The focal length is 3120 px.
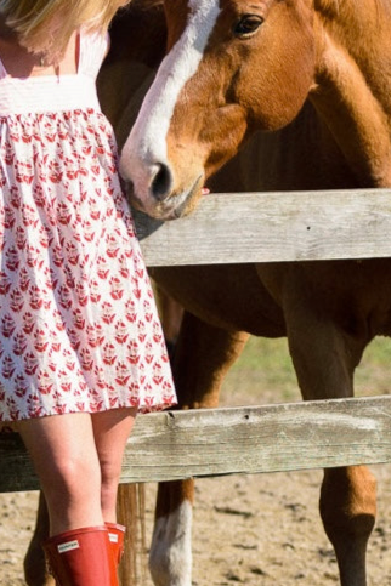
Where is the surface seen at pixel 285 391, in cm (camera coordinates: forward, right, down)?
(1589, 46, 50)

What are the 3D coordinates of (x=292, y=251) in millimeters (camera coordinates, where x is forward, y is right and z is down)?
(7680, 238, -102)

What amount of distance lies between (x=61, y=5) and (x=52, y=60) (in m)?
0.24

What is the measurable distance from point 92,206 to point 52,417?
513 mm

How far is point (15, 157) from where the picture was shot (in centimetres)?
688

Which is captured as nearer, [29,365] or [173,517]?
[29,365]

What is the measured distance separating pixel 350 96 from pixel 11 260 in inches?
61.0

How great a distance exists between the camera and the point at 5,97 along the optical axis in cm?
697

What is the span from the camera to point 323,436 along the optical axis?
7872 mm

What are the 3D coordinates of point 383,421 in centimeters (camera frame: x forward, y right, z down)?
(797, 48, 33)

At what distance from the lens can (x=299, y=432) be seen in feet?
25.7

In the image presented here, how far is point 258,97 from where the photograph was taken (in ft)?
24.6

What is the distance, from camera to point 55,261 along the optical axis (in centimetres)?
685

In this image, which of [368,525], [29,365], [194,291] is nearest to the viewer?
[29,365]

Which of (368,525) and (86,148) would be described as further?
(368,525)

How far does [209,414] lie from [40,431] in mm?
1025

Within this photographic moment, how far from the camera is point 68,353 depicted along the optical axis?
6.79 meters

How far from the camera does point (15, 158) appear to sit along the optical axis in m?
6.88

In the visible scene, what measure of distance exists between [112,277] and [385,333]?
183cm

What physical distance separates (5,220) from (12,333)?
264 mm

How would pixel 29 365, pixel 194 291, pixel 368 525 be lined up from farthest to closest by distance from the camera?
pixel 194 291 → pixel 368 525 → pixel 29 365

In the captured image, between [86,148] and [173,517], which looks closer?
[86,148]

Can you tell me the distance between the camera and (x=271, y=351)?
1832 centimetres
